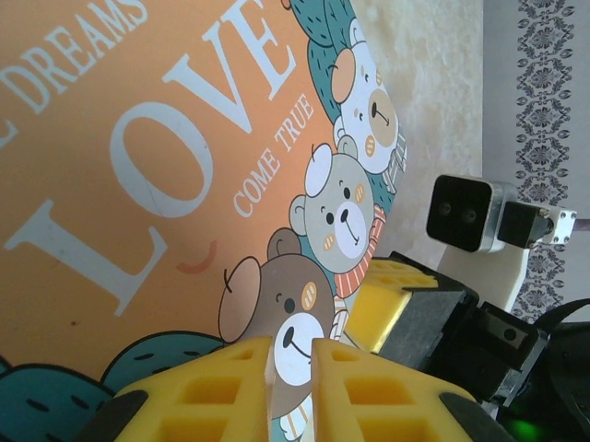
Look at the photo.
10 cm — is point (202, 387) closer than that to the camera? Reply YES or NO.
YES.
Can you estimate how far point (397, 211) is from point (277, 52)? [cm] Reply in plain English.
Going straight from point (277, 52) to point (397, 211) covers 26 cm.
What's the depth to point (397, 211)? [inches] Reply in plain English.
Point (397, 211) has a depth from the camera of 13 in.
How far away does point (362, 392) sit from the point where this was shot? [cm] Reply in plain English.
Point (362, 392) appears at a camera distance of 7 cm.
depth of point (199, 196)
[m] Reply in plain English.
The distance between the lens and point (199, 196) is 0.08 m.
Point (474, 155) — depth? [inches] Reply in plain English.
Along the camera's viewing axis, point (474, 155) is 21 in out.
